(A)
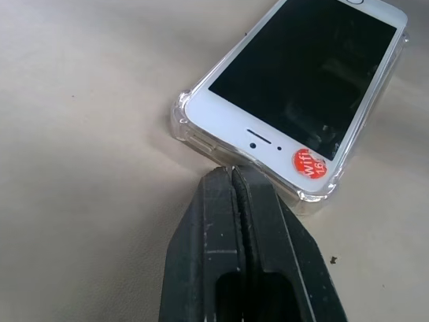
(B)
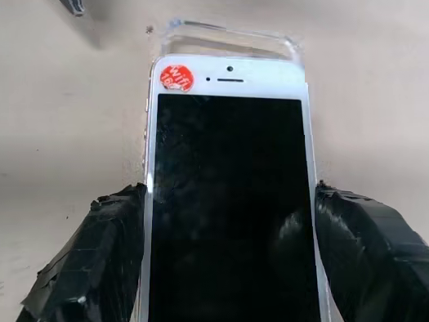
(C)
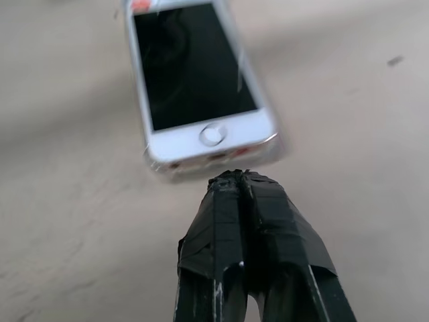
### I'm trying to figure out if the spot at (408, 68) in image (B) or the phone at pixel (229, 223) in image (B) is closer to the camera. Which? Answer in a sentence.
The phone at pixel (229, 223) in image (B) is in front.

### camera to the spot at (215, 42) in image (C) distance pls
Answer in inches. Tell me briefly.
Approximately 5.7 inches.

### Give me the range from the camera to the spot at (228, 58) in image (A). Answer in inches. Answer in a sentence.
The spot at (228, 58) in image (A) sits about 4.8 inches away.

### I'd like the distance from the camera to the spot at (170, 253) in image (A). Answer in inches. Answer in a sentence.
The depth is 2.5 inches.

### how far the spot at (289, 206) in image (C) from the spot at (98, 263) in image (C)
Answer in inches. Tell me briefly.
Looks like 3.2 inches.

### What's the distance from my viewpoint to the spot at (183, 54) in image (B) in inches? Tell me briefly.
Roughly 4.6 inches.

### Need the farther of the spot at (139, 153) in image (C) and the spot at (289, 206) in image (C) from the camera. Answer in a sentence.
The more distant is the spot at (139, 153) in image (C).

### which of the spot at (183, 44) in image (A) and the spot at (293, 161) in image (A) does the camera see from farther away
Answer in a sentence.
That's the spot at (183, 44) in image (A).

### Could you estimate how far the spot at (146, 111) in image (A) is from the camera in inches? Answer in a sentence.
I'd estimate 4.5 inches.

